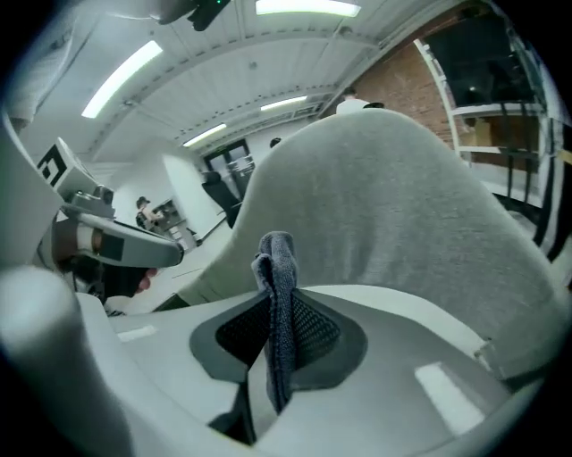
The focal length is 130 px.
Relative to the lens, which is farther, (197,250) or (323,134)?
(197,250)

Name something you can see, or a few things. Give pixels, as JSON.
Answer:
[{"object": "cloth", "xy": [279, 303]}]

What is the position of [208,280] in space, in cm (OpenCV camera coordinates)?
(-14.9, 11.1, 23.6)

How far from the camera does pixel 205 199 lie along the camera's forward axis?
3858 mm

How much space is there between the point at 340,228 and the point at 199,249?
3093mm

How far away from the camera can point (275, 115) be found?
11.527 ft

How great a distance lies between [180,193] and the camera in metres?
2.73

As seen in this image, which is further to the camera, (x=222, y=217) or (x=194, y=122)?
(x=222, y=217)

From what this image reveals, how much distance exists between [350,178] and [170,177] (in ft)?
12.02

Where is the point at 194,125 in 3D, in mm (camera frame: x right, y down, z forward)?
(-2282, -2535, 2606)

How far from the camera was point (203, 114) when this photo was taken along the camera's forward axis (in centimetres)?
238.0

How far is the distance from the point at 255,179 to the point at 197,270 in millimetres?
2063

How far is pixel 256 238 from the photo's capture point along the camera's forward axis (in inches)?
9.41

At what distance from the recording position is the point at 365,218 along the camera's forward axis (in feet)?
0.54

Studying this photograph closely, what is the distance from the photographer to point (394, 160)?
0.409 ft

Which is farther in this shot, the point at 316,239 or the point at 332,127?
the point at 316,239

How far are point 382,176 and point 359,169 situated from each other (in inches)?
1.18

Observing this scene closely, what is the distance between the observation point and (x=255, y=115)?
340.3 cm
